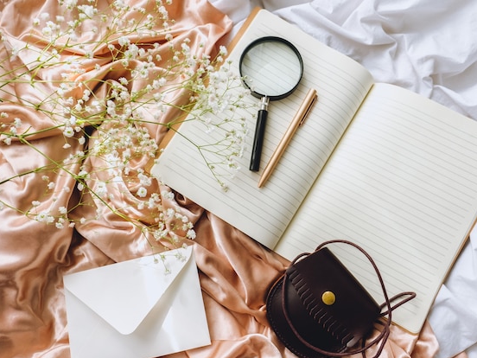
1. The magnifying glass at column 269, row 79 — how wide is it in reality? In cm, please. Answer in JSON.
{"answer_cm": 7}
2. Before I do anything, I need to know how wide the handbag flap at column 329, row 300 is. In cm, please. Answer in JSON.
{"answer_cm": 12}
3. How long is the magnifying glass at column 269, row 79 please? In cm, please. Answer in JSON.
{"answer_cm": 17}
4. Please tell me how long the pen clip at column 308, row 110 is. In cm, please. Answer in JSON.
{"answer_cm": 4}
